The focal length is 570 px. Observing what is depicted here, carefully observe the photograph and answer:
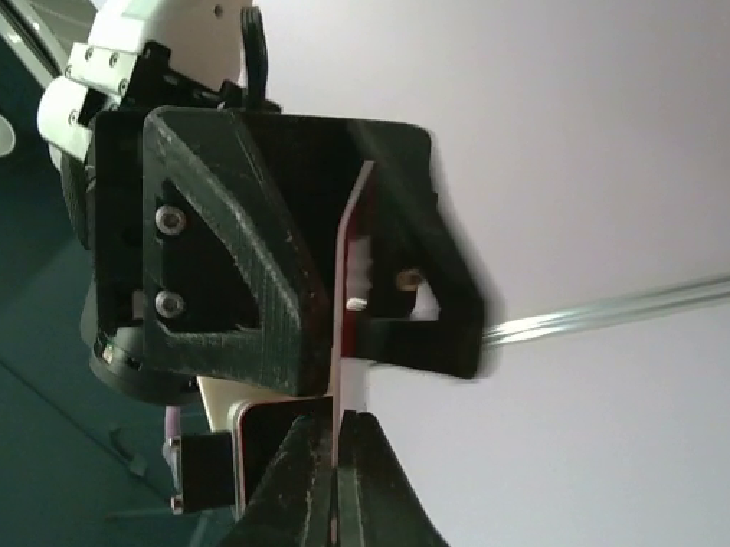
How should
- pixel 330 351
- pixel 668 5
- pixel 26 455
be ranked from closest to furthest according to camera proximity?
1. pixel 330 351
2. pixel 668 5
3. pixel 26 455

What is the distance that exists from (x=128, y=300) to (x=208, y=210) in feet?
0.215

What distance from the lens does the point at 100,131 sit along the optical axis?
0.493ft

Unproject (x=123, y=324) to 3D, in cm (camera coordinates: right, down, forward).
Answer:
(-7.2, 1.5, 16.5)

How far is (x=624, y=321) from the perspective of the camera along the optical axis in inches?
34.04

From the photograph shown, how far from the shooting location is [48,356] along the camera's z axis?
8.063 feet

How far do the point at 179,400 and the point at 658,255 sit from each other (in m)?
0.753

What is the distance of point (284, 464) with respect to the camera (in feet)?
0.247

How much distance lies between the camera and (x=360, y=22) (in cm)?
67.3

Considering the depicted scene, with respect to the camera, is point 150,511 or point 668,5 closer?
point 668,5

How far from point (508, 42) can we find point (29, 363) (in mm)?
2493

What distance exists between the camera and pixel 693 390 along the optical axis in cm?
73.6

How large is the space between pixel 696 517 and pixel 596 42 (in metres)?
0.531

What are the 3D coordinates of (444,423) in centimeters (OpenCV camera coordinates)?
(12.1, 23.2, 89.1)

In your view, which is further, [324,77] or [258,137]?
[324,77]

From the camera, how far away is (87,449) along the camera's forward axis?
2549 mm

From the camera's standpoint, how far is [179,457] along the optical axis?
0.171 m

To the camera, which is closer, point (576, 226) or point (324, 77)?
point (324, 77)

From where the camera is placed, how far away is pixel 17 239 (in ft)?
7.840

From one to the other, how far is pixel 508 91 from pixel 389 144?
61.3cm

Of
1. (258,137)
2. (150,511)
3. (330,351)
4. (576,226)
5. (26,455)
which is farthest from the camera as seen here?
(150,511)

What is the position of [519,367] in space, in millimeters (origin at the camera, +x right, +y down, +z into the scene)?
(240, 147, 904)

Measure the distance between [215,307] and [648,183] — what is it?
734mm
